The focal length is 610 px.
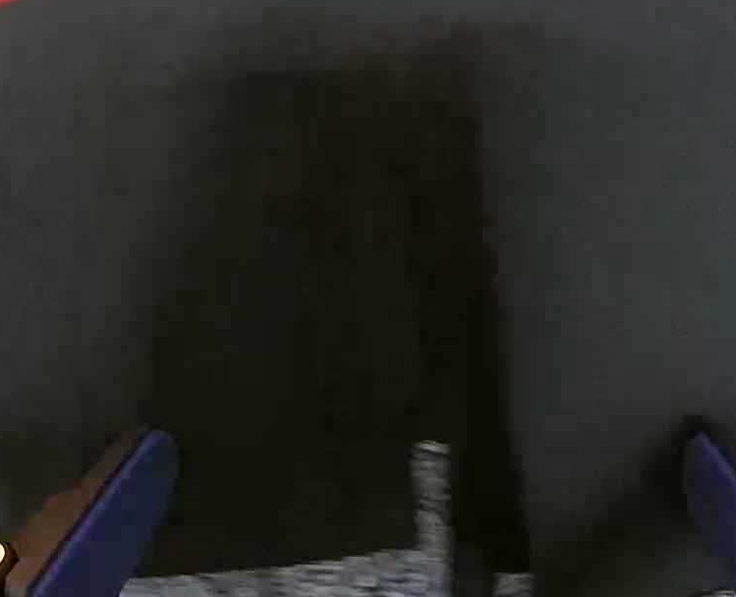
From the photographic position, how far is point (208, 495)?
11.0 cm

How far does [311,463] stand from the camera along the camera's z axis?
0.110 meters

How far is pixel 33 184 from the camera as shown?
0.426 ft

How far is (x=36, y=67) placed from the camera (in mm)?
137

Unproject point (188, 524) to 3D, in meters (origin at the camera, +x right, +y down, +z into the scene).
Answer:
(-0.035, 0.044, 0.110)

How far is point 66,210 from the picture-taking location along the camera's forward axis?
5.05 inches

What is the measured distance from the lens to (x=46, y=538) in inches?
3.14

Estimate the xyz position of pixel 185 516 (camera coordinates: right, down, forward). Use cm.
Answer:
(-3.6, 4.3, 11.0)

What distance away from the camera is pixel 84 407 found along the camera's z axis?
0.117 m

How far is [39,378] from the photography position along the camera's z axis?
0.120m

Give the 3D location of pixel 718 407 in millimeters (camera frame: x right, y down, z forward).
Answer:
(68, 23, 104)

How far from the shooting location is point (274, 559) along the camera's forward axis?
108 mm
